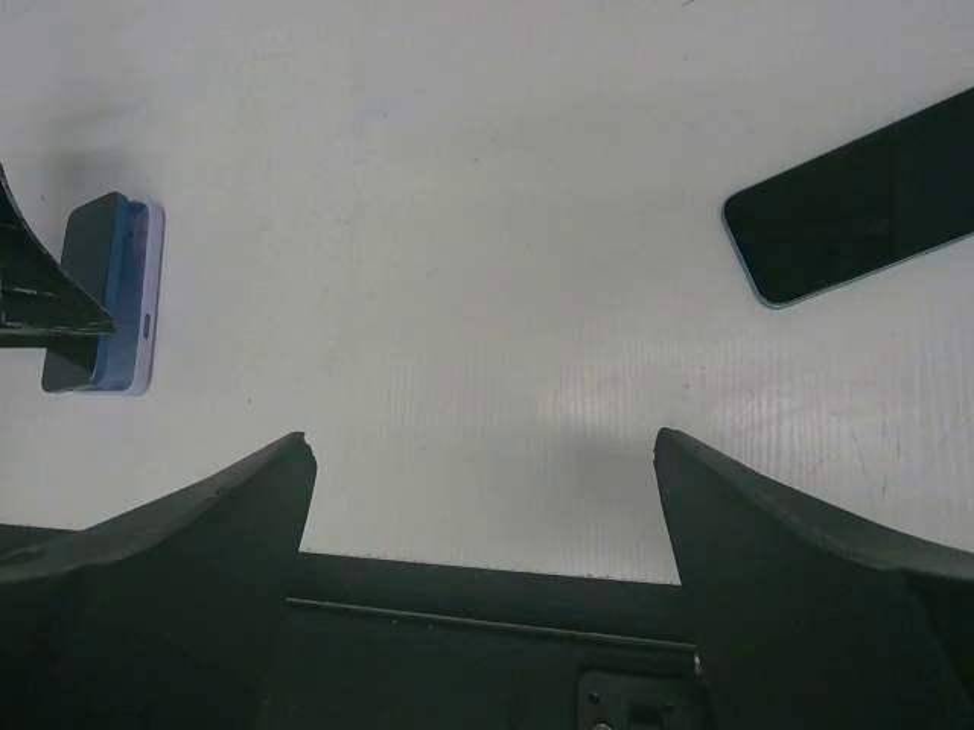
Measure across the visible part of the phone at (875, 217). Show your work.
Actual size ≈ 7.0 cm
Edge pixels: (844, 146), (896, 262)
Size in the image = √((896 − 844)² + (262 − 146)²) = 127 px
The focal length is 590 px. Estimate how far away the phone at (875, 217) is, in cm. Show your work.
Depth = focal length × actual size ÷ size in the image = 590 × 7.0 ÷ 127 = 32.5 cm
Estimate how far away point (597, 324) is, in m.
0.354
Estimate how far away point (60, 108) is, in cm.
50.3
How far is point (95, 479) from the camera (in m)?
0.447
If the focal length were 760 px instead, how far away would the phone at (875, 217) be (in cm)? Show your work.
Depth = focal length × actual size ÷ size in the image = 760 × 7.0 ÷ 127 = 41.9 cm
